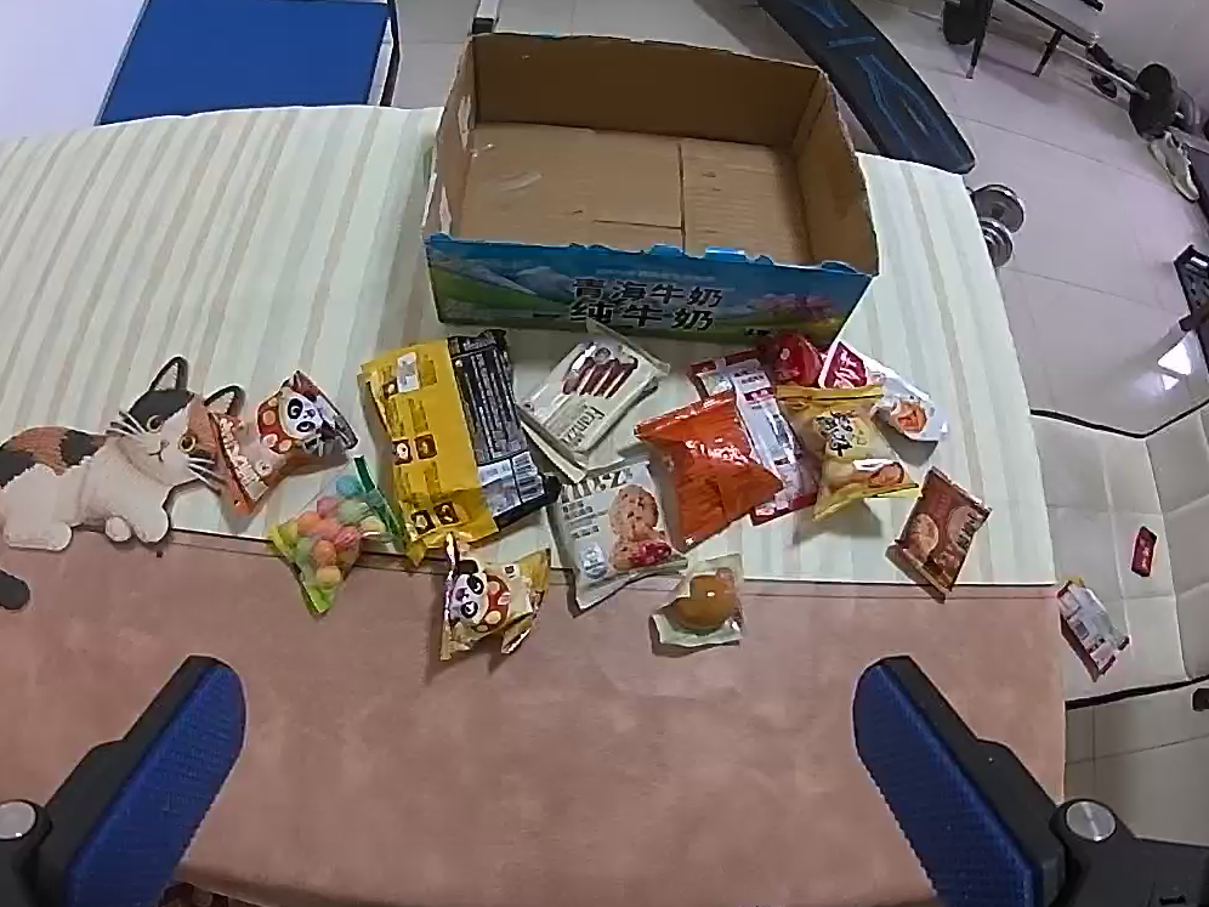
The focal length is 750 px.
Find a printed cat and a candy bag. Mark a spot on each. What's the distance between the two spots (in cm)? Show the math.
Printed cat: pixel (51, 481), depth ≈ 57.2 cm
Candy bag: pixel (719, 481), depth ≈ 55.0 cm
Gap across the image ≈ 58.0 cm
Depth gap = 57.2 − 55.0 = 2.2 cm
Total distance = √(gap across the image² + depth gap²) = √(58.0² + 2.2²) = 58.0 cm
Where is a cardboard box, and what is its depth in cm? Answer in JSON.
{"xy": [631, 186], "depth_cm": 67.1}
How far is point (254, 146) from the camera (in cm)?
72.6
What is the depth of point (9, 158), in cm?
73.7
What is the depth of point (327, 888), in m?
0.458
